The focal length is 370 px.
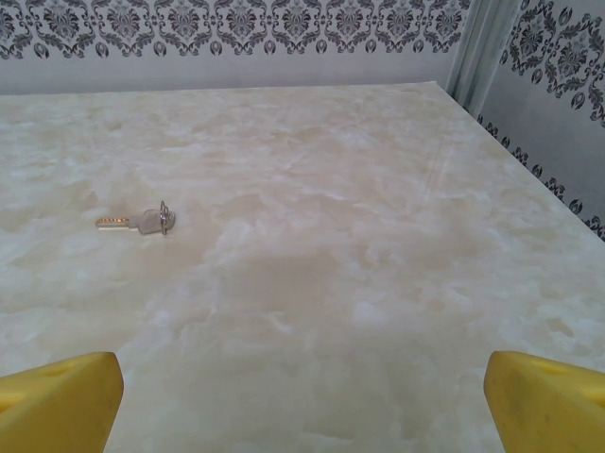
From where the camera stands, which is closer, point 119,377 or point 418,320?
point 119,377

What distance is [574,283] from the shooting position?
0.768 ft

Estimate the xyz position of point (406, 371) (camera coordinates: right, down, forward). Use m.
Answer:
(0.053, 0.071, 0.187)

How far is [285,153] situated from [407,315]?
0.606 feet

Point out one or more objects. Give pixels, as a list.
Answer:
- ring [163, 219]

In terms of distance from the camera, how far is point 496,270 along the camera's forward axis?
0.24 metres

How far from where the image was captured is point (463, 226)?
0.27 m

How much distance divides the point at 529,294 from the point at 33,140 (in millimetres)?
415

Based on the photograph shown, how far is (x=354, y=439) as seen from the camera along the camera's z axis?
0.16 metres

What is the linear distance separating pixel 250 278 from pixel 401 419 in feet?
0.37

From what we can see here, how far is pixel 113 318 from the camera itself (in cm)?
20.2

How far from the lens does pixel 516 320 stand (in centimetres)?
21.2

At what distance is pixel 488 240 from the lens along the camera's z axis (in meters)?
0.26

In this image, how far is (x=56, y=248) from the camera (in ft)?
0.78

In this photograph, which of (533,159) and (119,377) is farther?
(533,159)

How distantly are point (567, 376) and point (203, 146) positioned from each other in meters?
0.32

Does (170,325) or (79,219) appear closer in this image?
(170,325)

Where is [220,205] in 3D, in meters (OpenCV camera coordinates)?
(-0.061, -0.019, 0.277)
